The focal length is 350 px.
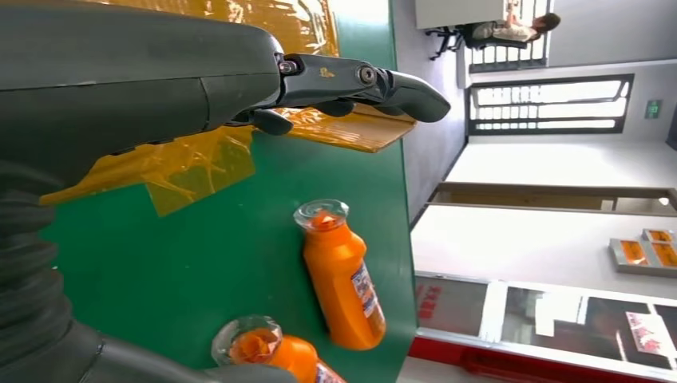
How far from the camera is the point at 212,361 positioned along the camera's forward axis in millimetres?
199
